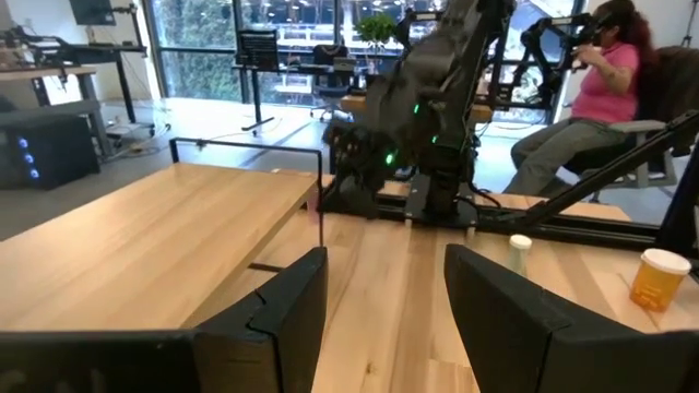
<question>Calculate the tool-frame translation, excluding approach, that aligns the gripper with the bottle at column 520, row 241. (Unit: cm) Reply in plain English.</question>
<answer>The gripper should go 21.5 cm right and 16.1 cm down.</answer>
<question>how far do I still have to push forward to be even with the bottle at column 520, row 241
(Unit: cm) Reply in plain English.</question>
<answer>33.4 cm forward.</answer>
